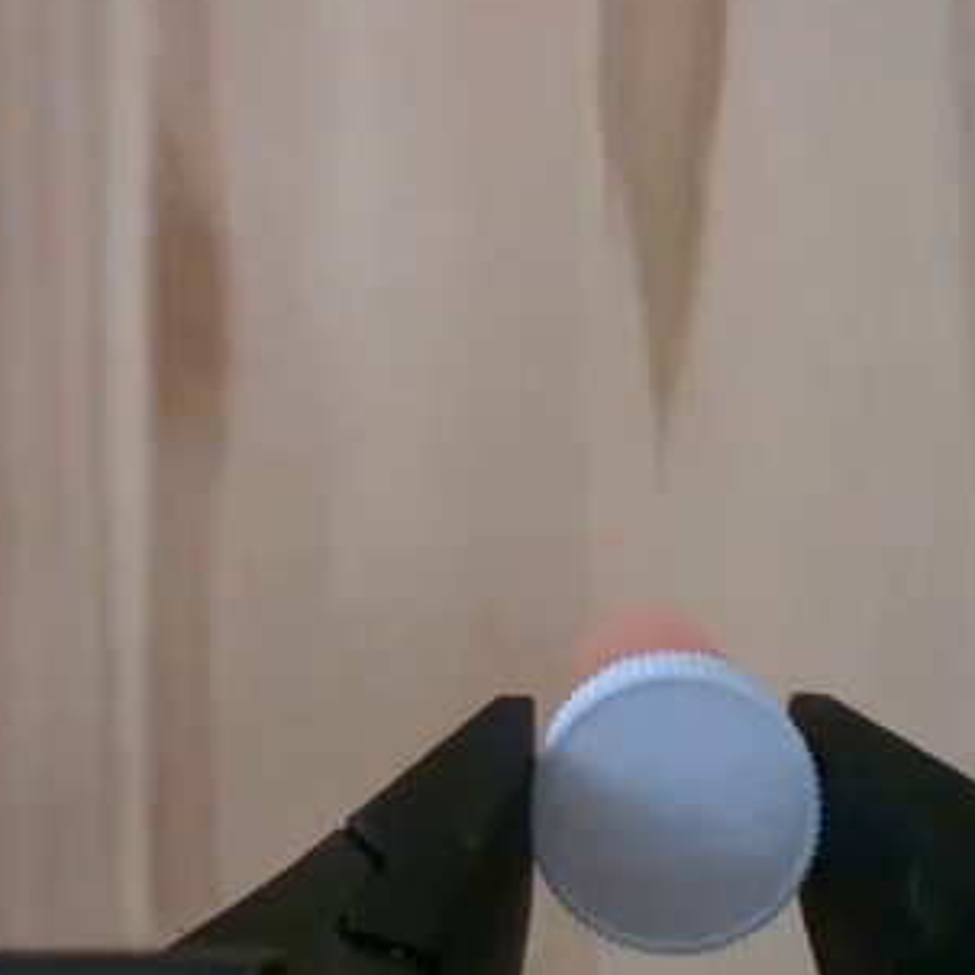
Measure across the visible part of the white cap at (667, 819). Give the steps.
Actual size: about 2.7 cm
Edges: (615, 942), (734, 667)
Size in the image = sqrt((734 - 615)^2 + (942 - 667)^2) = 300 px
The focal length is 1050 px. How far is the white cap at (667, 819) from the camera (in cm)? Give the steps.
Depth = focal length * actual size / size in the image = 1050 * 2.7 / 300 = 9.4 cm
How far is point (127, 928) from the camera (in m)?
0.202
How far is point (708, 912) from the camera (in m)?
0.094
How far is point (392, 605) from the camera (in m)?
0.213
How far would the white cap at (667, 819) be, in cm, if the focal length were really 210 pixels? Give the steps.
Depth = focal length * actual size / size in the image = 210 * 2.7 / 300 = 1.9 cm
